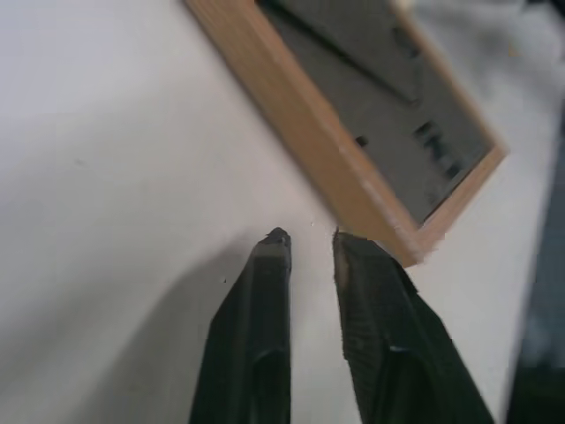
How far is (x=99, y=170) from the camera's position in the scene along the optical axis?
10.5cm

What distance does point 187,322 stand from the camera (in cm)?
10.2

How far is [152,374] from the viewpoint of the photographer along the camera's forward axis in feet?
0.305

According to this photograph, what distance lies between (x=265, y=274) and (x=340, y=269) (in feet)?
0.070

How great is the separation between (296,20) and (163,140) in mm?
74

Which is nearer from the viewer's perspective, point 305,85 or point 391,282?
point 391,282

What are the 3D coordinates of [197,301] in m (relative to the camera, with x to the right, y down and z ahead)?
(-0.026, 0.027, 0.106)

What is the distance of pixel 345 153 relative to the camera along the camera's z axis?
5.08 inches

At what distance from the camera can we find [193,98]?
0.134m

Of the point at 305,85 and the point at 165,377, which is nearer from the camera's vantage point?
the point at 165,377

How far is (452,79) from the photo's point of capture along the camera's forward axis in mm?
209

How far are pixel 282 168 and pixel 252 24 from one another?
55 mm

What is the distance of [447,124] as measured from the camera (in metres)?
0.184

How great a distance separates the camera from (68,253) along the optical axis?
0.093 m

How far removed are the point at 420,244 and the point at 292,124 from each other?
0.067 metres

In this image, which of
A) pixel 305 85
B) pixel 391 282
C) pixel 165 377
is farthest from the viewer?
pixel 305 85

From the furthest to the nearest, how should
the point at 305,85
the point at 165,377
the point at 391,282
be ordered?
the point at 305,85 > the point at 165,377 > the point at 391,282

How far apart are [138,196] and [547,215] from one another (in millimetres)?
294

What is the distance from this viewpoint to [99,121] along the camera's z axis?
4.35 inches

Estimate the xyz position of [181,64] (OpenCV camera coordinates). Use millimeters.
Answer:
(-40, -59, 137)

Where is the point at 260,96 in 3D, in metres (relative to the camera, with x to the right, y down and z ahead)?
(-0.008, -0.047, 0.140)

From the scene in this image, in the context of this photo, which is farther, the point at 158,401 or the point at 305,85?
the point at 305,85
